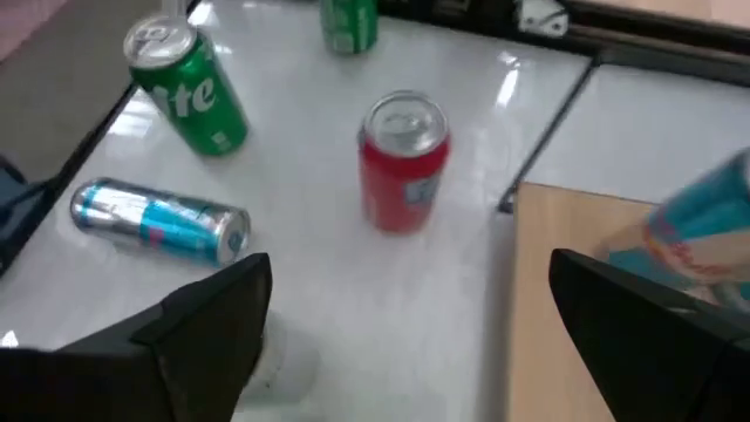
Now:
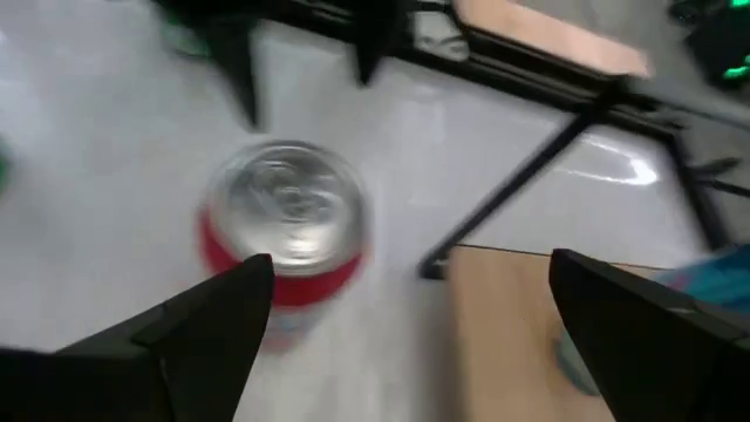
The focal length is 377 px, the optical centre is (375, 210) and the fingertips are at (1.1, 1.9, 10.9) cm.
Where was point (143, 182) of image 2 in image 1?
[317, 135]
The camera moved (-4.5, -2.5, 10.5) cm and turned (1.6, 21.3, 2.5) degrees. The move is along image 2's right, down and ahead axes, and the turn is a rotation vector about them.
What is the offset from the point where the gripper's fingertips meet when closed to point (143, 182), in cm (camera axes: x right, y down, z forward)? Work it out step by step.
Match in image 1: (317, 135)
Lens distortion: too large to triangulate
Depth by eye ~ 23.7 cm
Right of the camera = (x - centre x) * depth / focal length = (143 - 375) * 23.7 / 377 = -14.6 cm
Down from the camera = (y - centre y) * depth / focal length = (182 - 210) * 23.7 / 377 = -1.8 cm
Offset = (right, down, depth) - fingertips = (-14.6, -1.8, 23.7) - (1.1, 1.9, 10.9) = (-15.7, -3.7, 12.8) cm
If I closed now, would that point be between the fingertips? no
